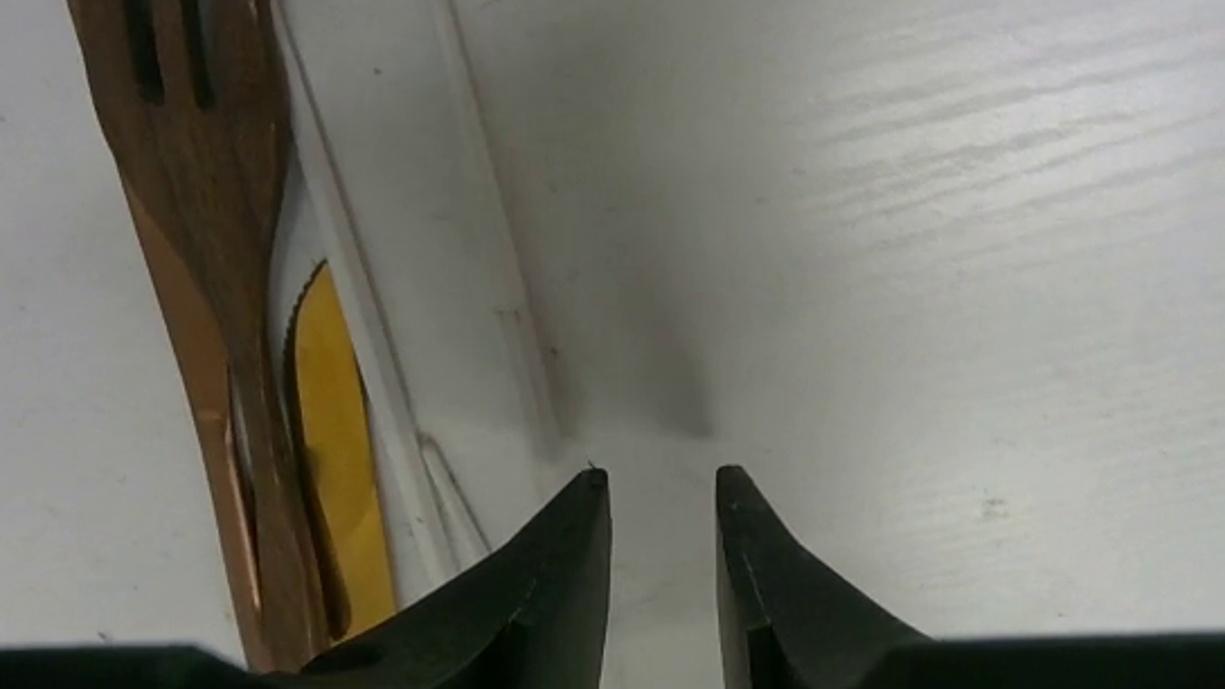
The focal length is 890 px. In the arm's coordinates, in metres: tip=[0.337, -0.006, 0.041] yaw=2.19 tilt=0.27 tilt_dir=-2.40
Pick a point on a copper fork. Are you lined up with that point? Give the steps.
Copper fork: pixel (181, 115)
Where the gripper would land: (666, 439)
Gap right in the picture ≈ -0.064 m
Gap up in the picture ≈ 0.062 m
Picture right, in the arm's axes = (cos(yaw), sin(yaw)) = (cos(2.19), sin(2.19)) = (-0.580, 0.814)
Picture up, in the arm's axes = (-sin(yaw), cos(yaw)) = (-0.814, -0.580)
Move = gap right * picture right + gap up * picture up = -0.064 * (-0.580, 0.814) + 0.062 * (-0.814, -0.580) = (-0.013, -0.088) m
Goal = tip + move = (0.337, -0.006) + (-0.013, -0.088) = (0.324, -0.094) m
Length of the move = sqrt((-0.013)^2 + (-0.088)^2) = 0.089 m
Lined up (within 0.02 m)? 0.089 >= 0.02, so no
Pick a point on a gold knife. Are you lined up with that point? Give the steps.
Gold knife: pixel (329, 435)
Where the gripper would land: (666, 439)
Gap right in the picture ≈ -0.060 m
Gap up in the picture ≈ 0.001 m
Picture right, in the arm's axes = (cos(yaw), sin(yaw)) = (cos(2.19), sin(2.19)) = (-0.580, 0.814)
Picture up, in the arm's axes = (-sin(yaw), cos(yaw)) = (-0.814, -0.580)
Move = gap right * picture right + gap up * picture up = -0.060 * (-0.580, 0.814) + 0.001 * (-0.814, -0.580) = (0.034, -0.049) m
Goal = tip + move = (0.337, -0.006) + (0.034, -0.049) = (0.371, -0.055) m
Length of the move = sqrt(0.034^2 + (-0.049)^2) = 0.060 m
Lined up (within 0.02 m)? 0.060 >= 0.02, so no
